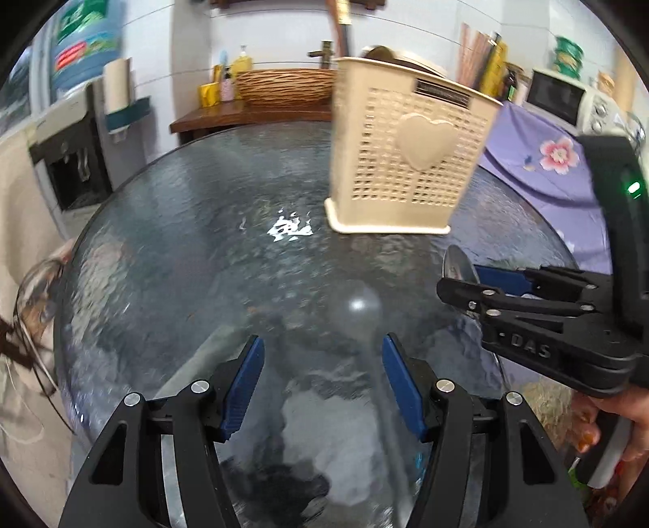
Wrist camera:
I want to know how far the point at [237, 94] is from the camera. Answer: 82 centimeters
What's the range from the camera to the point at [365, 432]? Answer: 12 centimeters
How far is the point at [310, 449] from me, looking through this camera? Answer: 11 centimeters
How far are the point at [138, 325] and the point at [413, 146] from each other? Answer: 26 centimeters
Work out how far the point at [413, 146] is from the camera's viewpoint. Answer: 17 centimeters
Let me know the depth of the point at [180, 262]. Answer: 20 centimeters
